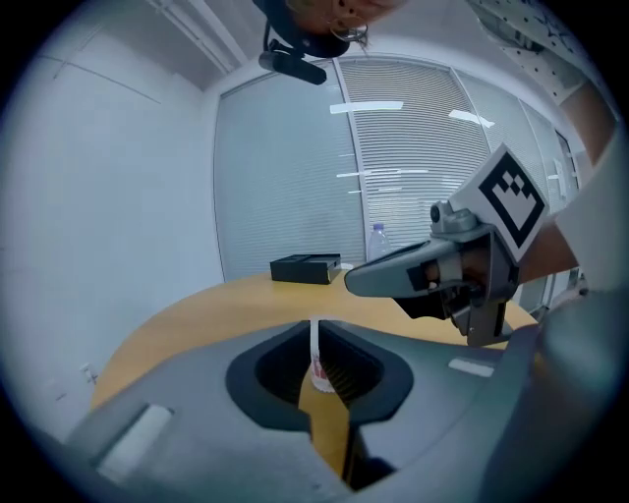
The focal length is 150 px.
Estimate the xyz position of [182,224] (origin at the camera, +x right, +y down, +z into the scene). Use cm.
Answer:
(-96.3, -18.1, 85.4)

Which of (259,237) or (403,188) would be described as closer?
(403,188)

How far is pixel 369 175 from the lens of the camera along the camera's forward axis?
0.79 m

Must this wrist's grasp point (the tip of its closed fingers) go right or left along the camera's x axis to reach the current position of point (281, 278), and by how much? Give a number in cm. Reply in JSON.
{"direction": "left", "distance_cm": 14.6}

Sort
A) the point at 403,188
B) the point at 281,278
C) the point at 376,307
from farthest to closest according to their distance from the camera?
the point at 403,188 → the point at 281,278 → the point at 376,307

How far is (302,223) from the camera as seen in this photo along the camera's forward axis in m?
0.91

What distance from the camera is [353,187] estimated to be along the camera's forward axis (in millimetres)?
824

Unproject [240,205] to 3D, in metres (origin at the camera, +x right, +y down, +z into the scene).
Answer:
(-0.534, -0.313, 0.971)

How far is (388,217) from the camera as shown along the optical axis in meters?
0.81

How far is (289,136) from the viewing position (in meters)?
0.84

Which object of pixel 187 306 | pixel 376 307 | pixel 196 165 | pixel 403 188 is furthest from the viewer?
pixel 196 165

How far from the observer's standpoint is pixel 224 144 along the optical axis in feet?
3.03

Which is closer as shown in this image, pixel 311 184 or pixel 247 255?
pixel 311 184

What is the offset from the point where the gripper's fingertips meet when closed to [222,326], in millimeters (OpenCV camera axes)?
(-221, 126, 176)

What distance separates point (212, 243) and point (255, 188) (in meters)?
0.56

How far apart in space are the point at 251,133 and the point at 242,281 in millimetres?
1049

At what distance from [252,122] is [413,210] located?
129.4 cm

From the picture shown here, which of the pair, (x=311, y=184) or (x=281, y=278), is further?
(x=311, y=184)

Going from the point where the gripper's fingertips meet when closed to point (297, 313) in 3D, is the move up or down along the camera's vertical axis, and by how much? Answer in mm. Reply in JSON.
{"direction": "down", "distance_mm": 105}

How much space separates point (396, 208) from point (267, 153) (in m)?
0.91

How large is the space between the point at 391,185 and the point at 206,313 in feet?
3.41

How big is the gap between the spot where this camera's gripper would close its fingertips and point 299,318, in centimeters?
23.9

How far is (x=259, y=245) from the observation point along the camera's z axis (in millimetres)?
985

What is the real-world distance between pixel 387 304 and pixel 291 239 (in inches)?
28.17

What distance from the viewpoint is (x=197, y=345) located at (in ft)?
0.70

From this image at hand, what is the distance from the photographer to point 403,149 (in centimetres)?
72.7

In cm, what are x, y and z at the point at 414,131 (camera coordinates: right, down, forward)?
(64.1, -76.4, 68.8)
